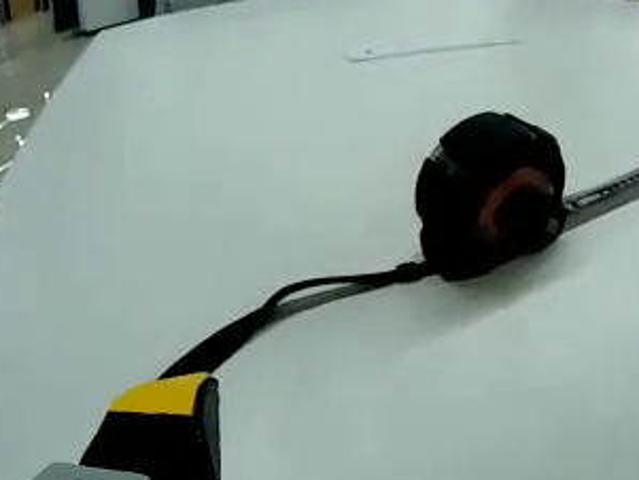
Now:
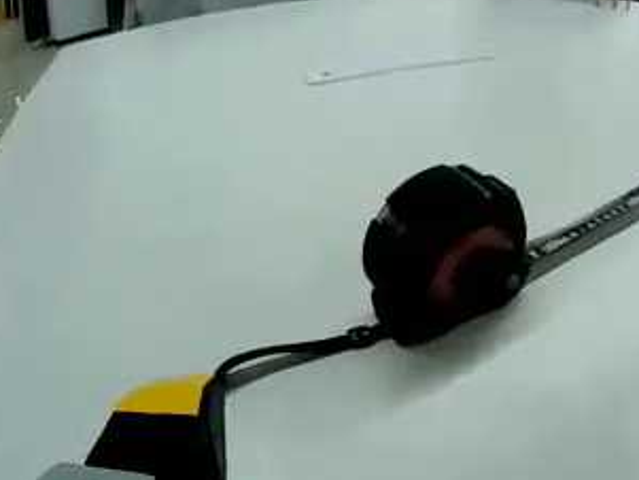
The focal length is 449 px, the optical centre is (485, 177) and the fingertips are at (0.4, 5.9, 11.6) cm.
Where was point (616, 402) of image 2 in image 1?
out of view
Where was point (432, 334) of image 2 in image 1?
[474, 272]
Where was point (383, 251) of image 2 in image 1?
[434, 189]
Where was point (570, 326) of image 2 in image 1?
[602, 272]
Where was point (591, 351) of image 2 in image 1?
[622, 295]
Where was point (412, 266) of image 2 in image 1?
[460, 204]
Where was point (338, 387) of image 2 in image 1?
[382, 321]
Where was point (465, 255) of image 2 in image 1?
[508, 192]
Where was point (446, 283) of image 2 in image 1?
[491, 219]
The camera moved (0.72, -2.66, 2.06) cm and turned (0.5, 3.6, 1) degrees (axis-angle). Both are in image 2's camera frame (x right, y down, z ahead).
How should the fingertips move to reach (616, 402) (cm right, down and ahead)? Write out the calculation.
In image 1: out of view, so can't triangulate
Depth by eye ≈ 20.5 cm
Right of the camera ≈ 6.8 cm
Down from the camera ≈ 11.7 cm
From the fingertips = (right, down, depth) − fingertips = (6.8, 11.7, 20.5) − (0.4, 5.9, 11.6) = (6.4, 5.8, 8.9) cm
Between the fingers? no
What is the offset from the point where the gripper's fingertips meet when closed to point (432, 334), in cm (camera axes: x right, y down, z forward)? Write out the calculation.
In image 1: (474, 272)
Lens distortion: too large to triangulate
Depth by eye ≈ 22.4 cm
Right of the camera ≈ -2.8 cm
Down from the camera ≈ 8.2 cm
From the fingertips = (right, down, depth) − fingertips = (-2.8, 8.2, 22.4) − (0.4, 5.9, 11.6) = (-3.2, 2.3, 10.8) cm
Between the fingers? no
